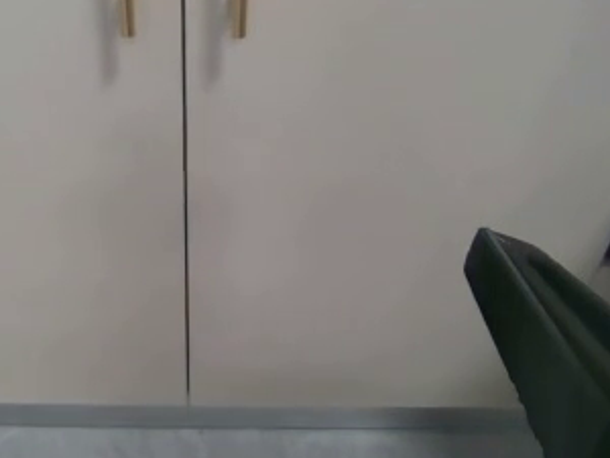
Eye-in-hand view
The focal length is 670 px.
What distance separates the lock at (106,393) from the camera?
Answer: I can't see the lock here.
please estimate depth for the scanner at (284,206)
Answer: No scanner in view, so I can't say.
Give a pixel on any cabinet doors, and its distance along the optical axis in m.
Answer: (383,155), 0.526 m
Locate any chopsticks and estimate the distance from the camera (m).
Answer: No chopsticks in view, so I can't say.
Estimate the true distance between the spot at (419,336) and the spot at (245,288).
Answer: Approx. 0.178 m.
